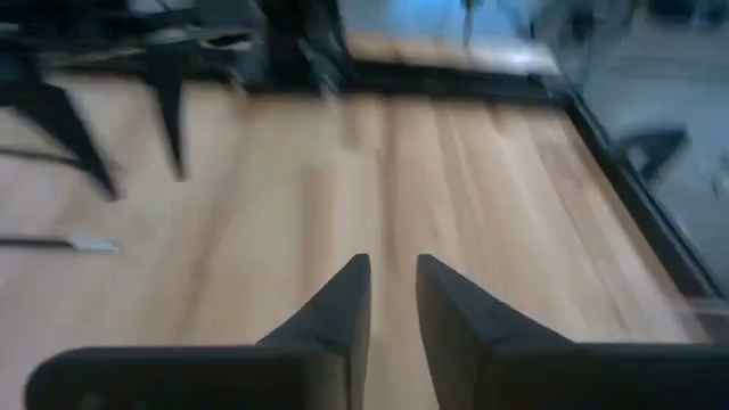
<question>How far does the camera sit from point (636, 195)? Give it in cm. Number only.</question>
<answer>36.0</answer>
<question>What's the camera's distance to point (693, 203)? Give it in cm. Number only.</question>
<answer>160.1</answer>
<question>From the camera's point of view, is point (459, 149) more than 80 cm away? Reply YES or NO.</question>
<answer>NO</answer>
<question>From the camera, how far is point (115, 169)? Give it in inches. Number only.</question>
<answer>13.5</answer>
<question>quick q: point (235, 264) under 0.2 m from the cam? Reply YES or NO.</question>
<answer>NO</answer>
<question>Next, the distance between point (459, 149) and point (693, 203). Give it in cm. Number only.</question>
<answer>180.3</answer>
